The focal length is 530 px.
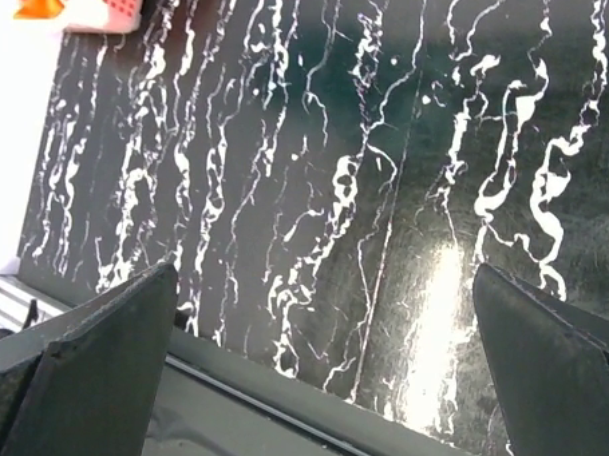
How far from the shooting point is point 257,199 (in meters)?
0.516

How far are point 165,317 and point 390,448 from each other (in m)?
0.328

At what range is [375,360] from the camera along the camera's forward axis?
426mm

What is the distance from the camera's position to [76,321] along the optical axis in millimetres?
103

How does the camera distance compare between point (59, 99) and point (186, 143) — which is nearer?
point (186, 143)

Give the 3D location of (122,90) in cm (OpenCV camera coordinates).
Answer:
(-23.0, -17.5, 66.7)

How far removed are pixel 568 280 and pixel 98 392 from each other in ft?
1.067

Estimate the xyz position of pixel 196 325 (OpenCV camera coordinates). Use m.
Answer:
(-0.111, 0.100, 0.550)

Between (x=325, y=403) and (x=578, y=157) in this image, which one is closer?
(x=578, y=157)

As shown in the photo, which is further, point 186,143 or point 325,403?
point 186,143

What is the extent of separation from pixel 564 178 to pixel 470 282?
9.9 centimetres

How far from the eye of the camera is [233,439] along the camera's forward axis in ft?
1.650

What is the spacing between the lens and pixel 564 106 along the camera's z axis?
356 millimetres

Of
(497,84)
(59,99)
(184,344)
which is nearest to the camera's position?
(497,84)

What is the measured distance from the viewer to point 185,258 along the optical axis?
57.0cm

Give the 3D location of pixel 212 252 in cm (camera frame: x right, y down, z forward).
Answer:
(-9.4, 2.4, 54.6)

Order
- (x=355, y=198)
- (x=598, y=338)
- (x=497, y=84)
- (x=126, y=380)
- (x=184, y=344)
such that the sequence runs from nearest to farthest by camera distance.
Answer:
(x=598, y=338) < (x=126, y=380) < (x=497, y=84) < (x=355, y=198) < (x=184, y=344)

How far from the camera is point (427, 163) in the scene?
414 millimetres

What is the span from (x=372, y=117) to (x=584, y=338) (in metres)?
0.376

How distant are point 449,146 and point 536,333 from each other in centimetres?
31.8

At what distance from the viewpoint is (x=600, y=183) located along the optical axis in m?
0.338

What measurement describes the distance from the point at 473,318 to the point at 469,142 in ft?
0.437

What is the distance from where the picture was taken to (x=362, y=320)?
1.432ft
